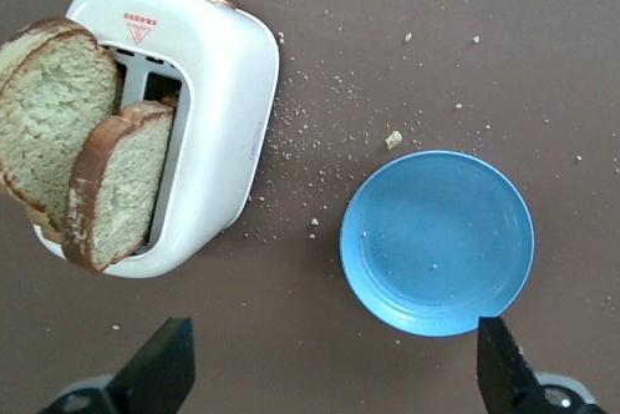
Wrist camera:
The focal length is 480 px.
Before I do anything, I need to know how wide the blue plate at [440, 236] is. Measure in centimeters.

19.4 cm

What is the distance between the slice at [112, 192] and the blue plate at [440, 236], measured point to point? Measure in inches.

12.7 in

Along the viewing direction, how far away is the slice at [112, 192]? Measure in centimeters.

29.4 cm

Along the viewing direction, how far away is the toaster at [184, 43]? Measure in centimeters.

33.4 cm

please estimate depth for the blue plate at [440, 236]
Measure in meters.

0.507 m

